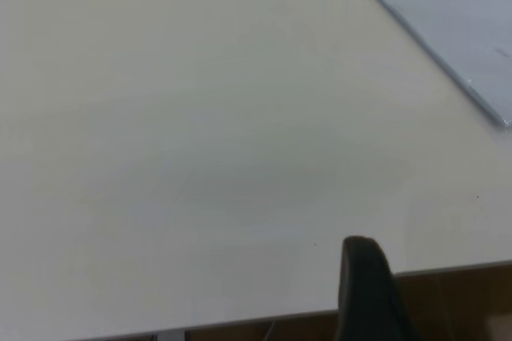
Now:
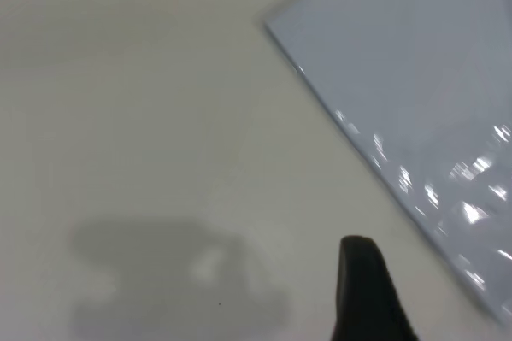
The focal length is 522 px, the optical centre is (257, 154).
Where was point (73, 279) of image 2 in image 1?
[193, 100]
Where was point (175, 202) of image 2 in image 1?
[269, 61]
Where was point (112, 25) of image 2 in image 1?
out of view
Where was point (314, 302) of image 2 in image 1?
[371, 133]
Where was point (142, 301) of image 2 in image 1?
[239, 118]
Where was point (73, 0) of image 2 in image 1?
out of view
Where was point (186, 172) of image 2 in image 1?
[279, 43]
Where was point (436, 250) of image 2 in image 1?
[479, 107]
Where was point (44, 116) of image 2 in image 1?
[187, 5]
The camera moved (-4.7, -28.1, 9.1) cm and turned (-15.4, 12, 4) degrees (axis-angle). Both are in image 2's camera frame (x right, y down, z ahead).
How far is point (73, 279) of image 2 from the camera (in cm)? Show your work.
Match in image 1: (193, 100)
Lens distortion: small
Without the rotation = (193, 100) rotated by (15.4, -12, -4) degrees = (59, -48)
Disparity in y = -48 - 279 = -327 px
Pixels from centre = -48 - 154 = -202 px
Depth = (focal length · move down - pixels from centre · move ahead) / disparity = (522 · (-28.1) - (-202) · 9.1) / (-327) = (-14668.2 - (-1838.2)) / (-327) = -12830 / (-327) = 39.2 cm
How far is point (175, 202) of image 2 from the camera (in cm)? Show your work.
Match in image 1: (269, 61)
Lens distortion: small
Without the rotation = (269, 61) rotated by (15.4, -12, -4) degrees = (141, -96)
Disparity in y = -96 - 202 = -298 px
Pixels from centre = -96 - 154 = -250 px
Depth = (focal length · move down - pixels from centre · move ahead) / disparity = (522 · (-28.1) - (-250) · 9.1) / (-298) = (-14668.2 - (-2275)) / (-298) = -12393.2 / (-298) = 41.6 cm
